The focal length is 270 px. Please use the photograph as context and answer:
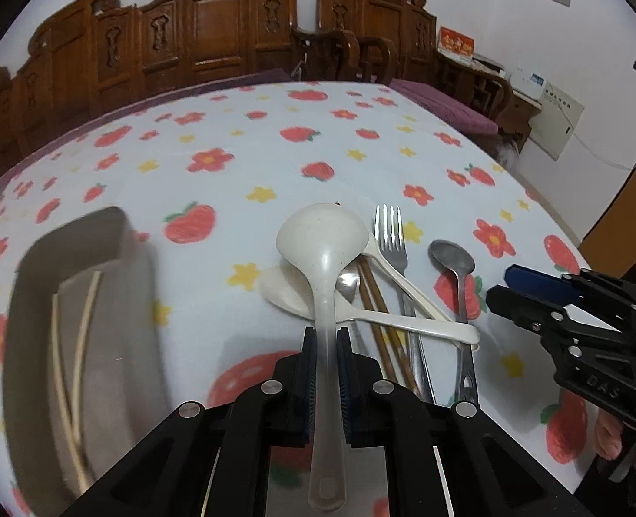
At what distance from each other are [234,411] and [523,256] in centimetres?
30.9

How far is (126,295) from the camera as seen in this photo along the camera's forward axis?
11.9 cm

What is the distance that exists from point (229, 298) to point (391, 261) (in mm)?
126

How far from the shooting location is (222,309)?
171mm

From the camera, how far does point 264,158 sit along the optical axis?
0.29m

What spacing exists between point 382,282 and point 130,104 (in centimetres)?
119.4

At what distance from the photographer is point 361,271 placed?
0.643ft

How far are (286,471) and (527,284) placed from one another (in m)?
0.20

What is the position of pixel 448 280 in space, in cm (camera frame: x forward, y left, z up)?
(20.4, -10.9, -1.8)

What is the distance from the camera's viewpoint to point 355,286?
0.609 feet

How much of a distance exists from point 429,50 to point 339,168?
1444 millimetres

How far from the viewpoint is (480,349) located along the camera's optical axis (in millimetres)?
166

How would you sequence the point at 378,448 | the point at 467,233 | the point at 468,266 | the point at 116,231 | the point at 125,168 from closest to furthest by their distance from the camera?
the point at 378,448 < the point at 116,231 < the point at 468,266 < the point at 467,233 < the point at 125,168

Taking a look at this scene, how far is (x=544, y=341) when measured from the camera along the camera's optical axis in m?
0.10

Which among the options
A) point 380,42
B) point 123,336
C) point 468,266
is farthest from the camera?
point 380,42

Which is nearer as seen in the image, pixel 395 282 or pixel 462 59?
pixel 395 282

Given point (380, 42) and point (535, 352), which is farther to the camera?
point (380, 42)

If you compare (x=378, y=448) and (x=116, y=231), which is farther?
(x=116, y=231)

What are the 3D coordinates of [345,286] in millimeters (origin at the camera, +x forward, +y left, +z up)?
(183, -19, -19)

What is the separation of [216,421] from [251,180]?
0.24 meters

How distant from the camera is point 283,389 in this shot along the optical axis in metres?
0.08

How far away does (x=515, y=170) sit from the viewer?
4.351ft

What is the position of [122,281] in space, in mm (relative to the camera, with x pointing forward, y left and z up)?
(119, 108, -11)
